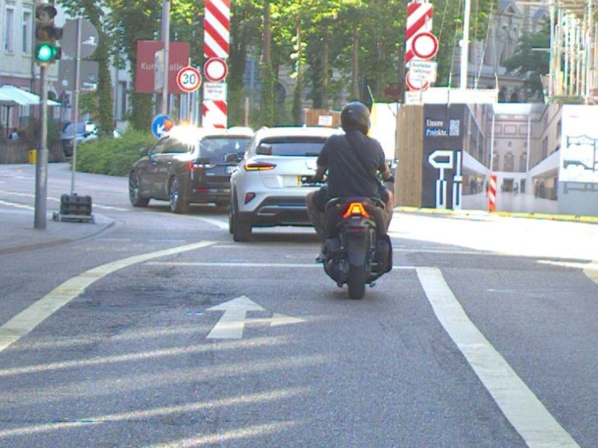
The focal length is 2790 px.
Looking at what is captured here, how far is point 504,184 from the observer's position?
50609 millimetres

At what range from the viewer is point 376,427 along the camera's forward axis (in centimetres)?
1411

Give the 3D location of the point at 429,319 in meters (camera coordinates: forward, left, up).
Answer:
(22.23, -1.04, -0.75)

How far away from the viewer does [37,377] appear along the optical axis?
16880mm

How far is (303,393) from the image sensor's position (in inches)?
627

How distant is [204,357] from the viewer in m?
18.3

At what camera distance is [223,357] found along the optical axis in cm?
1830

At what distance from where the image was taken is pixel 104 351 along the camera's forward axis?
18783 mm

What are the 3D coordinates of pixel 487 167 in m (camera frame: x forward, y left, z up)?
(50.96, -3.46, 1.02)

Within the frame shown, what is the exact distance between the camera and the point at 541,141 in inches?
1965

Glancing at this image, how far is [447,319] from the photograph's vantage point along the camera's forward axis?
72.9 feet
